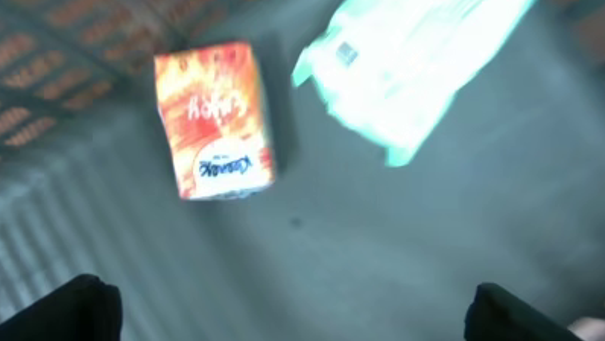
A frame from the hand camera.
### Depth estimate for the orange tissue pack located at (x=207, y=78), please. Round it. Spell it out.
Twenty-five centimetres

### Depth estimate for the green pack located at (x=420, y=28), please. Round it. Spell it out.
Twenty-five centimetres

### Does the green pack located at (x=420, y=28) appear on the left or right relative to the tool tip?
Right

### In the left-right direction, how far is the orange tissue pack located at (x=207, y=78) from the fingers? Round it. Spell it out.
Left four centimetres

